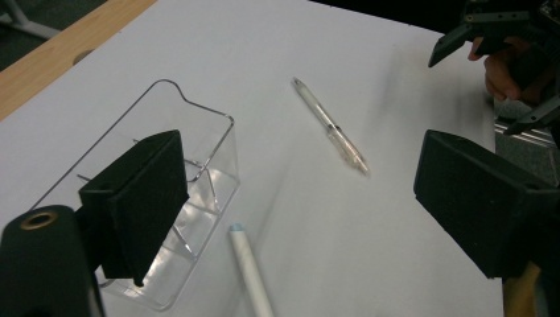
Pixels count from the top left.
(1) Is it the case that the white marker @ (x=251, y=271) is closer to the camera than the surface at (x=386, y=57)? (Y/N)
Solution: Y.
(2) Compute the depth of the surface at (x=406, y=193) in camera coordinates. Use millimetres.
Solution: 279
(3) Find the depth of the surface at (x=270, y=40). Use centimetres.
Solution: 40.5
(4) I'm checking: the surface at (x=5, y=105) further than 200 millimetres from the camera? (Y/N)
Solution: Y.
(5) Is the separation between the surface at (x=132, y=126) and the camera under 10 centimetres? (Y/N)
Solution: N.
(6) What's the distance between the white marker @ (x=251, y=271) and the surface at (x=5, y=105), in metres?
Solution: 0.359
